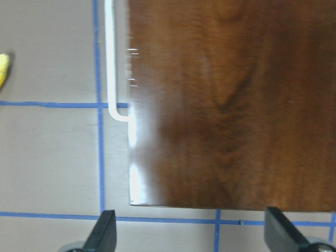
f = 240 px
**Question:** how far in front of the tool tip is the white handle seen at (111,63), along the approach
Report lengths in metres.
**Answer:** 0.323

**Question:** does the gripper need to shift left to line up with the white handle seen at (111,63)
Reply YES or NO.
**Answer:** YES.

